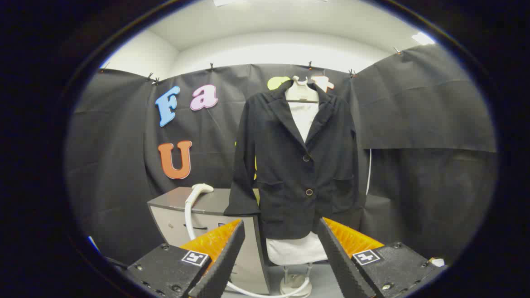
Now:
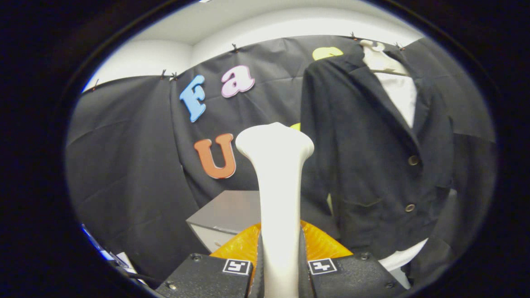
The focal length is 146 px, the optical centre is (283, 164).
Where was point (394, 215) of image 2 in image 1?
[297, 197]
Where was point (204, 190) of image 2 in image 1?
[160, 187]
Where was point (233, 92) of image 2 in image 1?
[199, 106]
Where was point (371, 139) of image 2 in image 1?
[274, 144]
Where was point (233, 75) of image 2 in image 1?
[202, 92]
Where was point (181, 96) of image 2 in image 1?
[157, 101]
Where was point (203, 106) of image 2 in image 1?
[172, 114]
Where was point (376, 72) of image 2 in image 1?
[289, 102]
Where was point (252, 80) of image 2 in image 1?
[216, 99]
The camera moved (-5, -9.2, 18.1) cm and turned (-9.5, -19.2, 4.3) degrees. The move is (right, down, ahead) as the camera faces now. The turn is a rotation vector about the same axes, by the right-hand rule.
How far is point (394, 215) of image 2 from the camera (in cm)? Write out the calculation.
Match in image 1: (297, 197)
Lens distortion: too large to triangulate
Depth ≈ 22.6 cm
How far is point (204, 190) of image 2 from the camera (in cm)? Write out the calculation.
Match in image 1: (160, 187)
Lens distortion: too large to triangulate
Depth ≈ 79.5 cm
